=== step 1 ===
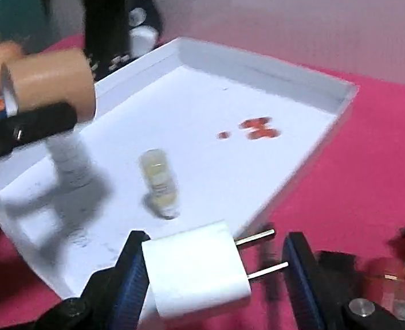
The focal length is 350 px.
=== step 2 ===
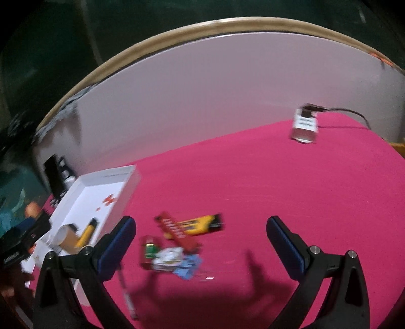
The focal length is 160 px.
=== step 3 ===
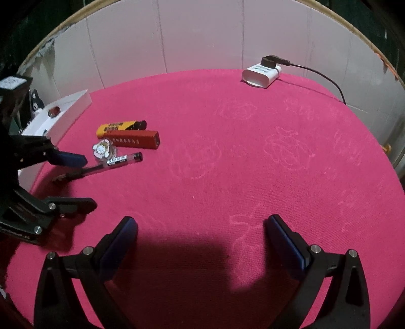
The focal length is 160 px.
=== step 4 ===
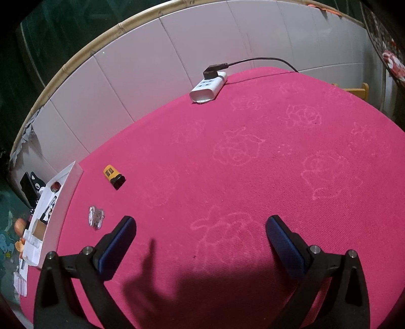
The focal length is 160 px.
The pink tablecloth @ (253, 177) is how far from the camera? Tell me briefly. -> Roughly 0.147 meters.
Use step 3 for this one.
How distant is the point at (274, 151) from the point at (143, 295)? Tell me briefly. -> About 0.181 meters.
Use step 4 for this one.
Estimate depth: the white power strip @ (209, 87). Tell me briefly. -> Approximately 0.286 meters.
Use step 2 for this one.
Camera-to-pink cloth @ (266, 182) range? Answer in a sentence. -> The pink cloth @ (266, 182) sits about 0.231 meters away.
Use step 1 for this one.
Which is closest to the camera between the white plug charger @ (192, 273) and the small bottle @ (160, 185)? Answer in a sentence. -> The white plug charger is closer to the camera.
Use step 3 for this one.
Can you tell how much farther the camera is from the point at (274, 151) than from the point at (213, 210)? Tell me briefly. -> 0.032 meters behind.
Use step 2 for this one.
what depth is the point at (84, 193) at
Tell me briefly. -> Estimated at 0.369 meters.
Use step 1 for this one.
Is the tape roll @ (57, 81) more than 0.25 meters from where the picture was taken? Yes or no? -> No
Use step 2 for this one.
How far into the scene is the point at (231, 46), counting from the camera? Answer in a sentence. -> The point at (231, 46) sits about 0.259 meters away.
